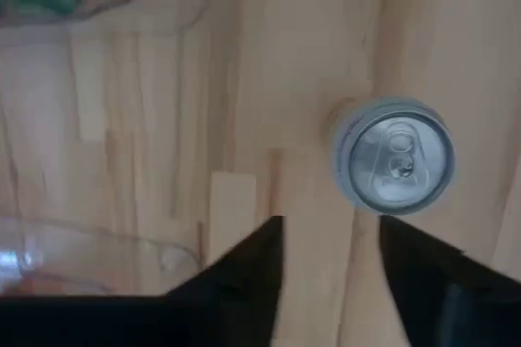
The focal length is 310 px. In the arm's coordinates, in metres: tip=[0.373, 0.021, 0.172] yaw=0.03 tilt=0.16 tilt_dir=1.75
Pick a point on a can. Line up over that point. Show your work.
Can: at (392, 145)
Going straight down, the gripper lands at: (316, 162)
Gap right in the picture ≈ 0.034 m
Gap up in the picture ≈ 0.027 m
Picture right, in the arm's axes = (cos(yaw), sin(yaw)) = (cos(0.03), sin(0.03)) = (1.000, 0.030)
Picture up, in the arm's axes = (-sin(yaw), cos(yaw)) = (-0.030, 1.000)
Move = gap right × picture right + gap up × picture up = 0.034 × (1.000, 0.030) + 0.027 × (-0.030, 1.000) = (0.033, 0.028) m
New position = tip + move = (0.373, 0.021) + (0.033, 0.028) = (0.406, 0.049) m
Distance to move = √(0.033² + 0.028²) = 0.043 m
Lined up before the move (within 0.02 m)? 0.043 ≥ 0.02, so no
